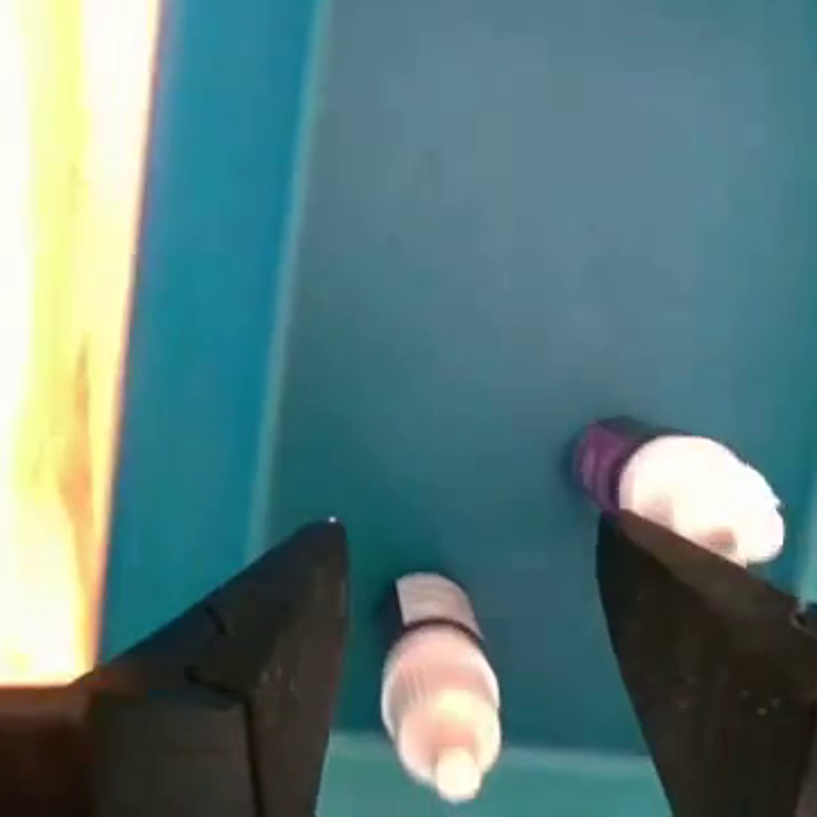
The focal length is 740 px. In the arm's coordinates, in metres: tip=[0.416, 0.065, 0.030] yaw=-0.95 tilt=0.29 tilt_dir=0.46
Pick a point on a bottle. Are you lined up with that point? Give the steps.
Bottle: at (439, 681)
Going straight down, the gripper lands at: (460, 500)
Error right in the picture: about -0.007 m
Error up in the picture: about -0.020 m
Picture right, in the arm's axes = (cos(yaw), sin(yaw)) = (cos(-0.95), sin(-0.95)) = (0.582, -0.813)
Picture up, in the arm's axes = (-sin(yaw), cos(yaw)) = (0.813, 0.582)
Move = error right * picture right + error up * picture up = -0.007 * (0.582, -0.813) + (-0.020) * (0.813, 0.582) = (-0.020, -0.006) m
Goal = tip + move = (0.416, 0.065) + (-0.020, -0.006) = (0.396, 0.059) m
Length of the move = sqrt((-0.020)^2 + (-0.006)^2) = 0.021 m
Lined up (within 0.02 m)? 0.021 >= 0.02, so no
